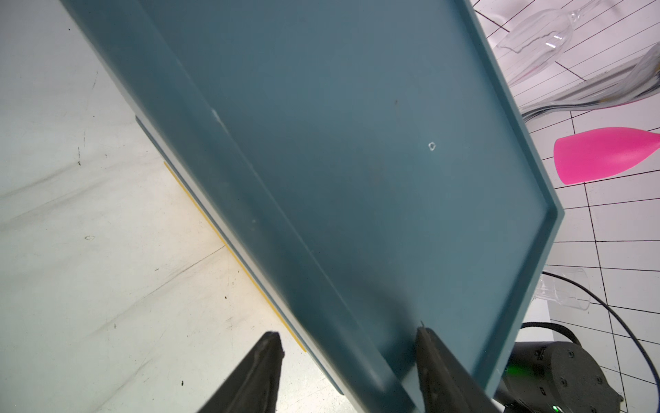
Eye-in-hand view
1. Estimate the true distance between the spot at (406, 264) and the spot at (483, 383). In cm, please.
6.6 cm.
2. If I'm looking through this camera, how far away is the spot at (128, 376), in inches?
8.3 in.
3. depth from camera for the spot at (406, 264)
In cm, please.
10.4 cm.
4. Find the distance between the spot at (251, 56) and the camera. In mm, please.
79 mm.
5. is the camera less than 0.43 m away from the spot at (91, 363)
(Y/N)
Y.
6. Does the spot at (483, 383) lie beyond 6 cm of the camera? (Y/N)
Y.
